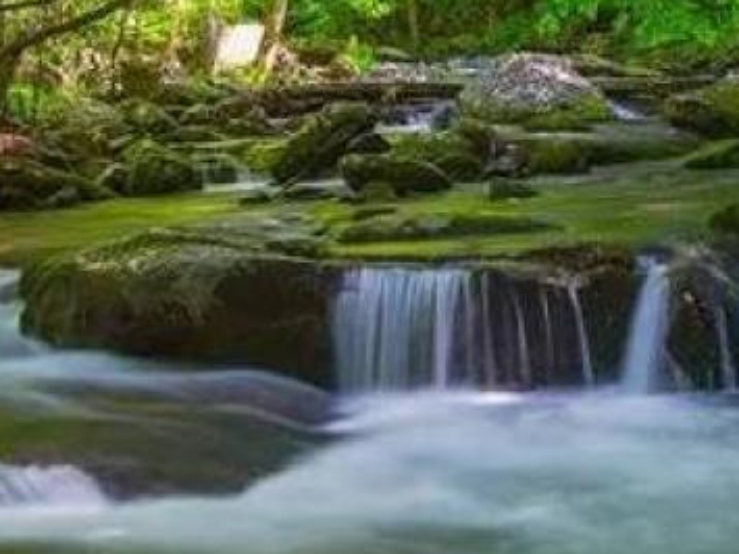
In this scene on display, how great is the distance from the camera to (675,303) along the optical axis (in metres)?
7.56

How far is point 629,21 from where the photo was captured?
89.1 ft

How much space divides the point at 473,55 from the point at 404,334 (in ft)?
98.7

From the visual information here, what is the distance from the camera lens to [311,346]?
776cm

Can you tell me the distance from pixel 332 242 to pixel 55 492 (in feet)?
11.1

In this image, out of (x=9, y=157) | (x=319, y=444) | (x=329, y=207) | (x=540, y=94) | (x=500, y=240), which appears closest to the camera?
(x=319, y=444)

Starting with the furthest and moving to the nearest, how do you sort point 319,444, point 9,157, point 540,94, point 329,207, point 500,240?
point 540,94, point 9,157, point 329,207, point 500,240, point 319,444

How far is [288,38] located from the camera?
32.1 m

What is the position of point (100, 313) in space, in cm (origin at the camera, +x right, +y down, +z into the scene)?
(-139, 19, 795)

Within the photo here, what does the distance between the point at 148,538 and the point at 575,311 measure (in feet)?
9.56

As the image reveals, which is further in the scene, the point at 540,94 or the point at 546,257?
the point at 540,94

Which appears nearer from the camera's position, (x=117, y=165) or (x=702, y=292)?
(x=702, y=292)

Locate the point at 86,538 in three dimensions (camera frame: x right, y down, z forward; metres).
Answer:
(-1.00, 0.92, 5.45)

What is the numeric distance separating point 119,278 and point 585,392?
2.49 metres

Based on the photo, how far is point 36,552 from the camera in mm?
5314

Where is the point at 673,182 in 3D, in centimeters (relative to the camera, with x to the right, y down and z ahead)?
(231, -72, 1163)

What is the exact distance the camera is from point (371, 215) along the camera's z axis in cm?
1012

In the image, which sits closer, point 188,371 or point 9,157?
point 188,371

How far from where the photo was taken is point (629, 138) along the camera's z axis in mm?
14282

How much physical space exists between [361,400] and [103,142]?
9.10m

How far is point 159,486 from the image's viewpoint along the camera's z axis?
19.5 ft

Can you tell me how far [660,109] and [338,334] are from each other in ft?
36.3

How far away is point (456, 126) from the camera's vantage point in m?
14.9
